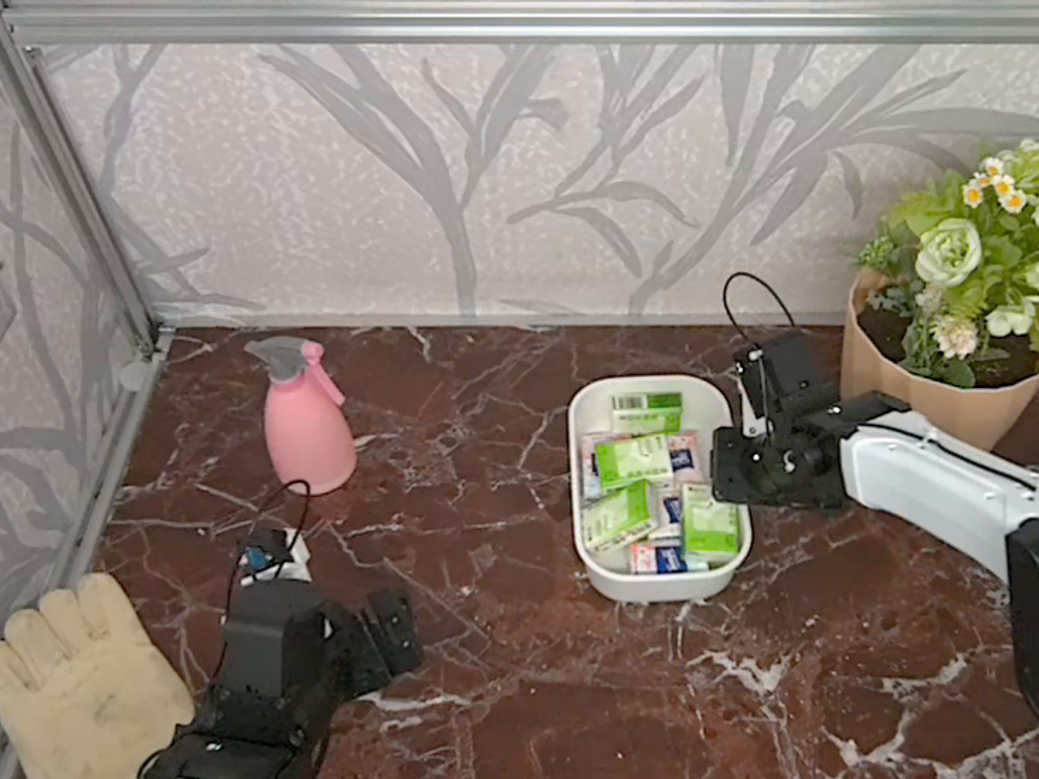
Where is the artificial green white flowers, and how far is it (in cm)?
(978, 258), 89.8 cm
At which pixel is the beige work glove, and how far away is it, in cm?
(78, 689), 93.3 cm
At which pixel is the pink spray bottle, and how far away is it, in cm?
(305, 421), 100.7 cm
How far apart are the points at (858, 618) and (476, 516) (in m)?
0.387
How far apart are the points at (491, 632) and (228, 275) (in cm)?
54.8
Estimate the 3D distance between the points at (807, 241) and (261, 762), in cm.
82.3
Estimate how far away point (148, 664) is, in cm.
94.5
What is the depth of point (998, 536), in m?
0.604
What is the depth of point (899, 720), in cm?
92.2
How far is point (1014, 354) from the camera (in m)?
0.952
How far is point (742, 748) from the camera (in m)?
0.905
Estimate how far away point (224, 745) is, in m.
0.639
